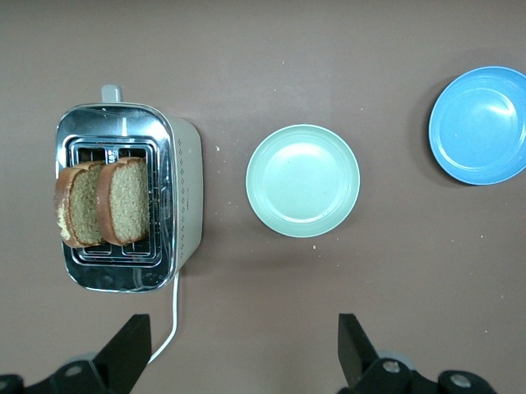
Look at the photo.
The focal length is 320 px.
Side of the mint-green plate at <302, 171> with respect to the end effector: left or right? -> Right, no doubt.
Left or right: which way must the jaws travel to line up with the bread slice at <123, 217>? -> Left, that's it.
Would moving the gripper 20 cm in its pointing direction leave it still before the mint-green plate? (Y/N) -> Y.
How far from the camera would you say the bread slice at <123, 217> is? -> Around 38.3 cm.
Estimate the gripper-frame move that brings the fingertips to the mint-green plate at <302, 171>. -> The gripper should go 7.5 cm right, 7.7 cm up and 41.5 cm forward.
